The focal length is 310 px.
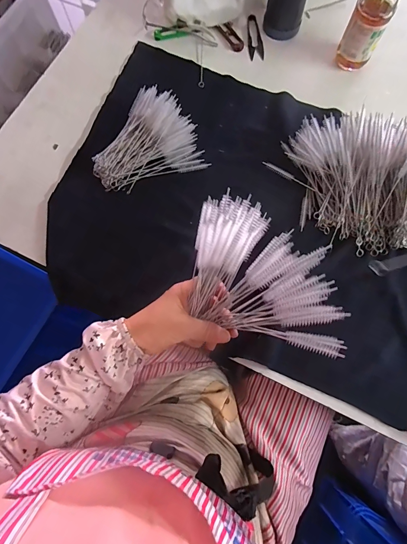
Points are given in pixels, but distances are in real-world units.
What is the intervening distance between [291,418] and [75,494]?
0.344 metres

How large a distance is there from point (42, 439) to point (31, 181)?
1.292 ft

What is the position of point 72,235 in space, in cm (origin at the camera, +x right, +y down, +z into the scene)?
(-19.9, -5.6, 47.6)

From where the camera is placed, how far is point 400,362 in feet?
1.409

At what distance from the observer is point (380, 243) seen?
0.470m

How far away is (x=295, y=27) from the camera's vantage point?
57.4 centimetres

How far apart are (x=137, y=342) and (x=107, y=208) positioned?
0.244 metres

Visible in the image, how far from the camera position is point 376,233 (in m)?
0.468

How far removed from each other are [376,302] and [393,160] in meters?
0.204

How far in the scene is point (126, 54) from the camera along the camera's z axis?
1.907 ft

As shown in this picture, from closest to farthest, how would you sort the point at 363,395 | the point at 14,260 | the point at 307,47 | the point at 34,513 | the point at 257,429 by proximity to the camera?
the point at 34,513 → the point at 363,395 → the point at 257,429 → the point at 307,47 → the point at 14,260

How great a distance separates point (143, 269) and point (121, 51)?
422 mm

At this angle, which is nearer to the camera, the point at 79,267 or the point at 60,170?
the point at 79,267

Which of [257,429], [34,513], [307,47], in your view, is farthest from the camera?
[307,47]

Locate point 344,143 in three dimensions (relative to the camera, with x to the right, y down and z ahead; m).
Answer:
(0.206, -0.187, 0.458)

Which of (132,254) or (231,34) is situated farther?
(231,34)

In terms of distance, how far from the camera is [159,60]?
57.4 centimetres

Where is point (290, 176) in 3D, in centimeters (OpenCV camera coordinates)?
(13.9, -15.2, 50.2)

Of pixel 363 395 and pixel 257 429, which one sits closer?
pixel 363 395

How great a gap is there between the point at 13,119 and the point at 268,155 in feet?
1.443

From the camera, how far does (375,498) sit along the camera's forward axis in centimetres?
81.1

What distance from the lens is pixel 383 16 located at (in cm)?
47.9

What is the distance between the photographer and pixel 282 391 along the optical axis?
1.629 feet
